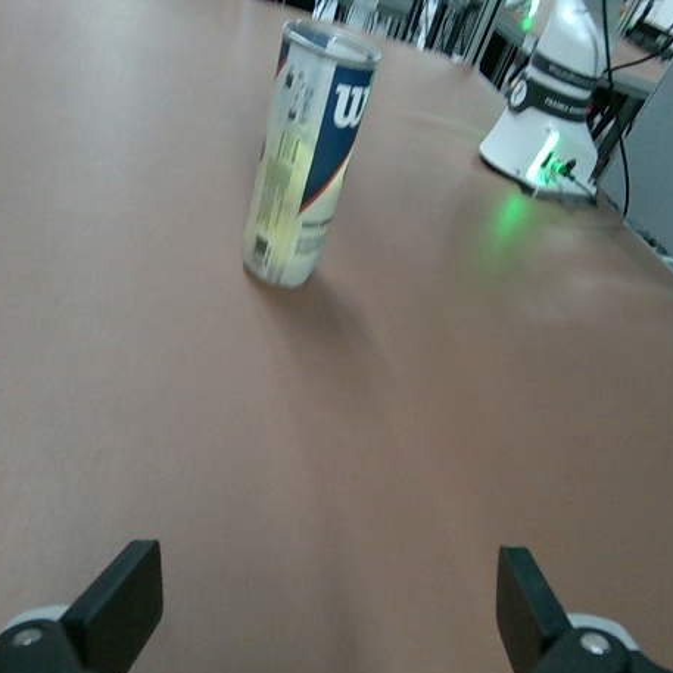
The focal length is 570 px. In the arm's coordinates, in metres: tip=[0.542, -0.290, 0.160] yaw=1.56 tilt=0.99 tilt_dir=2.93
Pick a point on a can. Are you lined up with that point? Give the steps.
Can: pixel (326, 67)
Going straight down, the gripper lands: below the image
Error right in the image ≈ -0.029 m
Error up in the image ≈ 0.363 m
Image right, in the arm's axes = (cos(yaw), sin(yaw)) = (cos(1.56), sin(1.56)) = (0.011, 1.000)
Image up, in the arm's axes = (-sin(yaw), cos(yaw)) = (-1.000, 0.011)
Move = error right × image right + error up × image up = -0.029 × (0.011, 1.000) + 0.363 × (-1.000, 0.011) = (-0.363, -0.025) m
Goal = tip + move = (0.542, -0.290) + (-0.363, -0.025) = (0.179, -0.315) m
Length of the move = √((-0.363)² + (-0.025)²) = 0.364 m
Lined up (within 0.02 m)? 0.364 ≥ 0.02, so no
